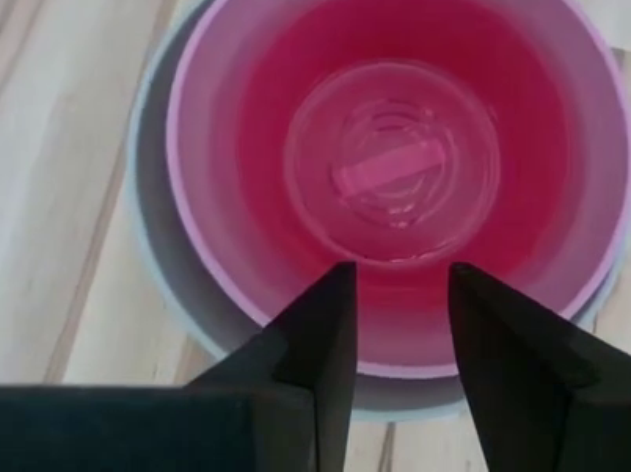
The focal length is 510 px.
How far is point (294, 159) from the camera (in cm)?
21.7
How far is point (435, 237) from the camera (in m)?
0.219
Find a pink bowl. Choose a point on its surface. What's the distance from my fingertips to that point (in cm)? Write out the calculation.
Where the fingertips would meet: pixel (403, 280), depth ≈ 10.9 cm
Pink bowl: pixel (399, 121), depth ≈ 22.6 cm
Ahead = object depth - fingertip depth = 22.6 - 10.9 = 11.7 cm
Right of the fingertips ≈ 0.9 cm
Down from the fingertips ≈ -5.1 cm
Total distance = √(ahead² + right² + down²) = √(11.7² + 0.9² + (-5.1)²) = 12.8 cm
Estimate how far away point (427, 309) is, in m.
0.180
